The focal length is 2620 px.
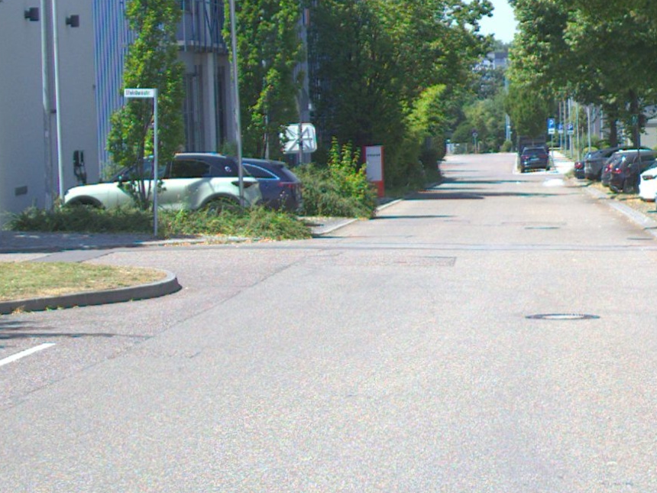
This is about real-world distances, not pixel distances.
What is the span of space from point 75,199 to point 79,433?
34470 mm

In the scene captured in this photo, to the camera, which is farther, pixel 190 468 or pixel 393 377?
pixel 393 377

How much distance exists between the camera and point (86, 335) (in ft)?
80.6

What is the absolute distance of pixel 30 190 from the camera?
52641mm

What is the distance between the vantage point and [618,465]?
14.0 m

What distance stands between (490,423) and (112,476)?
3.35 meters

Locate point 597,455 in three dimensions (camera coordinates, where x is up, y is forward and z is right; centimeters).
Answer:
(-116, 1461, 150)

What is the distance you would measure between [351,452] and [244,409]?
279 cm

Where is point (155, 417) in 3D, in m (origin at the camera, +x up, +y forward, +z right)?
(-1.09, 16.92, -1.11)

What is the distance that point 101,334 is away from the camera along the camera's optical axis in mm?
24517

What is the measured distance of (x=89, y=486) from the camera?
1320 centimetres

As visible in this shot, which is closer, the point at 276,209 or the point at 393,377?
the point at 393,377

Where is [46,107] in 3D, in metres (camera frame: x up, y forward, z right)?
(2.86, 54.55, -5.84)

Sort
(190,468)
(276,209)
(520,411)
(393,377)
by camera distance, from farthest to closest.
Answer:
(276,209)
(393,377)
(520,411)
(190,468)

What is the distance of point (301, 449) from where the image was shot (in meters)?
14.9

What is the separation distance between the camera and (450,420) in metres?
16.7

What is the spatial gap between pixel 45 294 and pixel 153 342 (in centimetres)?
497

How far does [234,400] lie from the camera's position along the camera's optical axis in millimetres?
18016

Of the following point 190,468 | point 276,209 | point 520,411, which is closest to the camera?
point 190,468

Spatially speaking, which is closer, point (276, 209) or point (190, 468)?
point (190, 468)

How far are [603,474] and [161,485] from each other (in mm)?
2300

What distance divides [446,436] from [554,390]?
122 inches

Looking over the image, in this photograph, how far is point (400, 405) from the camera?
17.5 m
